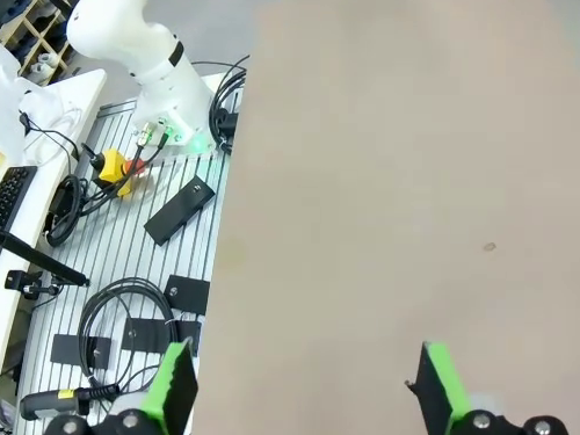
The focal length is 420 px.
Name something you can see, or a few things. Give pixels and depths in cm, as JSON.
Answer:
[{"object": "slatted metal bench", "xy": [131, 258], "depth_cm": 77.6}]

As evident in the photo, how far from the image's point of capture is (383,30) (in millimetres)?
676

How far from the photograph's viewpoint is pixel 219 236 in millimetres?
566

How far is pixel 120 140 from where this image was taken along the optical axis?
0.944 meters

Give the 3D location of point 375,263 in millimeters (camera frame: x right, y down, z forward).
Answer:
(102, 55, 487)

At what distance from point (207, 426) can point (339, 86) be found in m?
0.527

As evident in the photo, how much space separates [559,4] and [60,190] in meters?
2.515

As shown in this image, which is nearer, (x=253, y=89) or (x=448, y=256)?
(x=448, y=256)

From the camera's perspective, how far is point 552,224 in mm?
442

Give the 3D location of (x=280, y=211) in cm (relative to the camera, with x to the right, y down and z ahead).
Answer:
(-1.3, -0.8, 55.7)

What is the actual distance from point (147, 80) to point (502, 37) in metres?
0.650

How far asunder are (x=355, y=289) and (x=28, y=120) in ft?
3.412

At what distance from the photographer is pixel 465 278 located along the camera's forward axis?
1.466ft

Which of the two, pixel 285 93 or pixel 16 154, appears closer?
pixel 285 93

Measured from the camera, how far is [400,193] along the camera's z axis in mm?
521

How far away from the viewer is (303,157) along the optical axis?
589 millimetres

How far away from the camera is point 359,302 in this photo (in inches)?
18.52

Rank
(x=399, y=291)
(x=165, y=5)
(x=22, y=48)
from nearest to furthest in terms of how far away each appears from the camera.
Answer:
(x=399, y=291) < (x=22, y=48) < (x=165, y=5)
